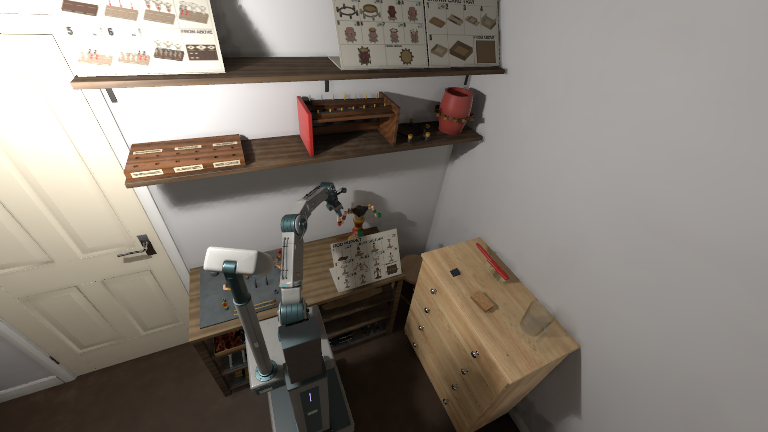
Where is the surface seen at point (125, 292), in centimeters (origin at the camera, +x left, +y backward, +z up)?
(149.0, -178.0, -44.1)

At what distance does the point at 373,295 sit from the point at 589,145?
4.951ft

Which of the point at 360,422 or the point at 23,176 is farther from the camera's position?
the point at 360,422

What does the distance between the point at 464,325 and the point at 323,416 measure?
2.796 ft

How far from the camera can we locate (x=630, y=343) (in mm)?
1289

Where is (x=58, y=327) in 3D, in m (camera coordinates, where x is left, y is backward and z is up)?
(1.845, -1.750, -0.632)

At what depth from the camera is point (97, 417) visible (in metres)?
1.875

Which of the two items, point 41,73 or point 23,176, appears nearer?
point 41,73

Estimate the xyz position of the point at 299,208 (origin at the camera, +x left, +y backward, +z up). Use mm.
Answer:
(386, -1411, 34)

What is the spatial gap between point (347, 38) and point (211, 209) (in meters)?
1.119

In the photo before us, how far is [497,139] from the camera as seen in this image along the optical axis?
1734 millimetres

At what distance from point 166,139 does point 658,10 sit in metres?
1.913

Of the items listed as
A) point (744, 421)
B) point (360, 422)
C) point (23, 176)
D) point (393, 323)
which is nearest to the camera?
point (744, 421)

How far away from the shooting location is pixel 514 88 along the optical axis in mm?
1562

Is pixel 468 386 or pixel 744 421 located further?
pixel 468 386

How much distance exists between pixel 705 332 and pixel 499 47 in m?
1.467

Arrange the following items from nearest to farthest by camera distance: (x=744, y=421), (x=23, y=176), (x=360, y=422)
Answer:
1. (x=744, y=421)
2. (x=23, y=176)
3. (x=360, y=422)

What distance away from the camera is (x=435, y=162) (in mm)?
2143

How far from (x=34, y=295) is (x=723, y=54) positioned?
2964 mm

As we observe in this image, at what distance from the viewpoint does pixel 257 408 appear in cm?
199.3

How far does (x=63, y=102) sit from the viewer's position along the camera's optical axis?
3.770ft

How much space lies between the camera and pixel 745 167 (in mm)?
892

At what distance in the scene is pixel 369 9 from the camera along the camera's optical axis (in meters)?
1.287
